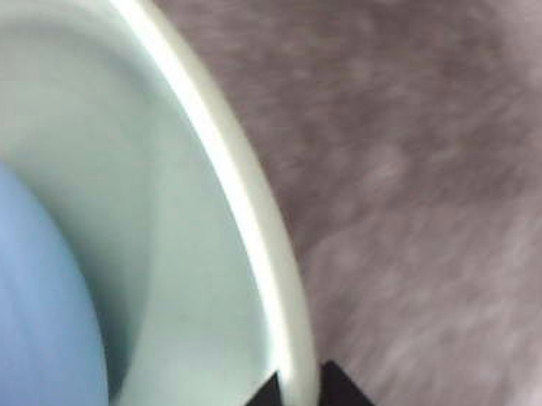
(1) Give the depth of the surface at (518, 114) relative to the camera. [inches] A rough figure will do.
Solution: approximately 6 inches
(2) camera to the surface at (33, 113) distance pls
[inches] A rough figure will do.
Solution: approximately 6 inches
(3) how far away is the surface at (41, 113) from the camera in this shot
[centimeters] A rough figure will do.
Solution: approximately 16 centimeters
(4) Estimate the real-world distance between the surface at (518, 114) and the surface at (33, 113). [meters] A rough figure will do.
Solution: approximately 0.11 meters
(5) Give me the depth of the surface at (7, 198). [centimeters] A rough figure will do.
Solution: approximately 14 centimeters
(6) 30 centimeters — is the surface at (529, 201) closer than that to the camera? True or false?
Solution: true
